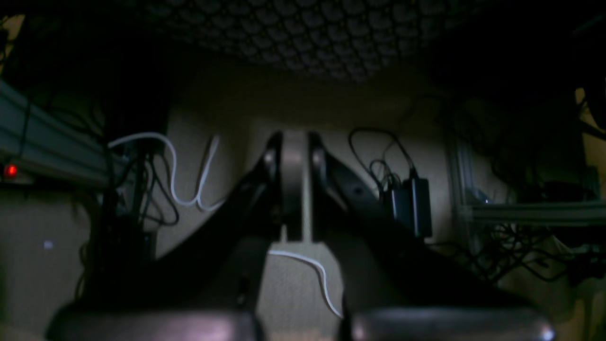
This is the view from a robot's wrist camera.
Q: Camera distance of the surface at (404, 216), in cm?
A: Approx. 83.2 cm.
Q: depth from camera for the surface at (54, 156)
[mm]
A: Approx. 319 mm.
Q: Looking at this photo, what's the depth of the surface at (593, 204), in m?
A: Approx. 0.595 m.
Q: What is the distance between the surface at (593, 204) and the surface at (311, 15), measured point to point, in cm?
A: Approx. 77.0 cm.
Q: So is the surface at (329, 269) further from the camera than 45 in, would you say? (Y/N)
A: N.
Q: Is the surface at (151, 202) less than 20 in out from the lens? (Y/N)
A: N.
